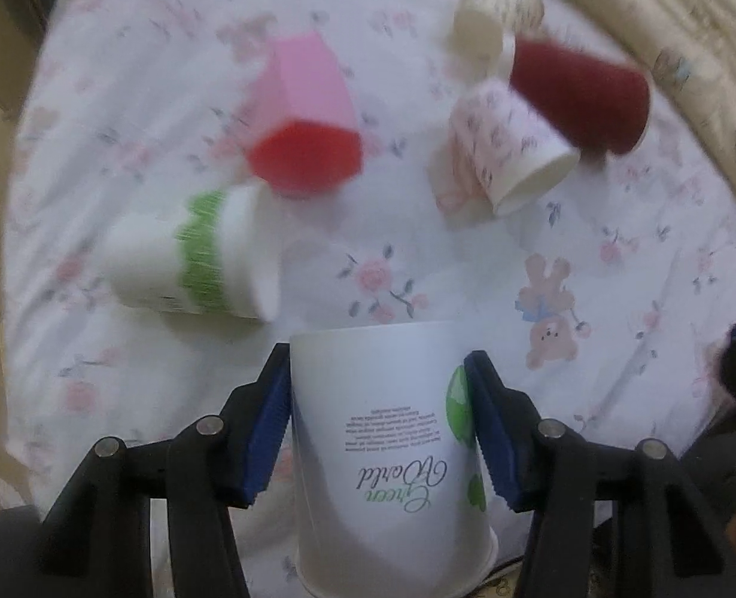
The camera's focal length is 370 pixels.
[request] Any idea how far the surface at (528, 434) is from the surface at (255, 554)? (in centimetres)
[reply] 17.9 cm
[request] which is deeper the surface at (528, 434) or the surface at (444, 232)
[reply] The surface at (444, 232)
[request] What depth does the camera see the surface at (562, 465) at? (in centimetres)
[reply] 6.3 cm
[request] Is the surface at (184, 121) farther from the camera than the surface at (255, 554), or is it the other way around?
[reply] The surface at (184, 121)
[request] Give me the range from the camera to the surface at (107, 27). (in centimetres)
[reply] 20.0 cm
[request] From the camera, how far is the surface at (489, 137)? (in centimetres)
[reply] 19.7 cm
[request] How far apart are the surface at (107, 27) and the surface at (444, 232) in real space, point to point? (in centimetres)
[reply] 35.2 cm
